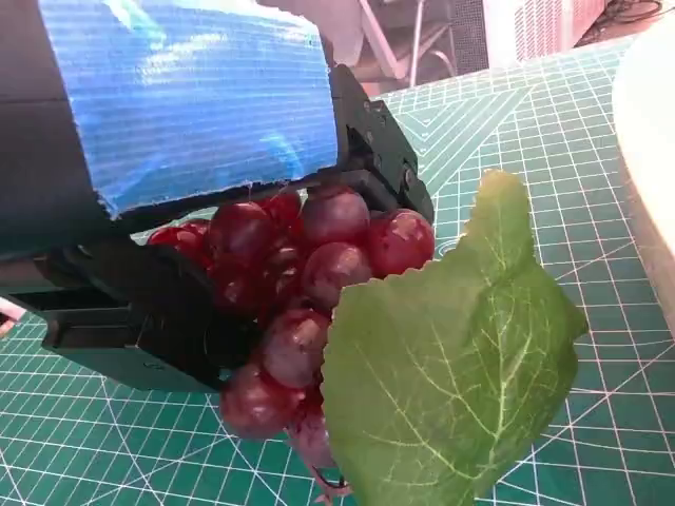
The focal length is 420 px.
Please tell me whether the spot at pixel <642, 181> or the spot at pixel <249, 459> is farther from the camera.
Probably the spot at pixel <249, 459>.
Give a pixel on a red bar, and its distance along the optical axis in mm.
I can't tell, because I don't see any red bar.
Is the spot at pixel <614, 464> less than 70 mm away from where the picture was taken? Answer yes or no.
no
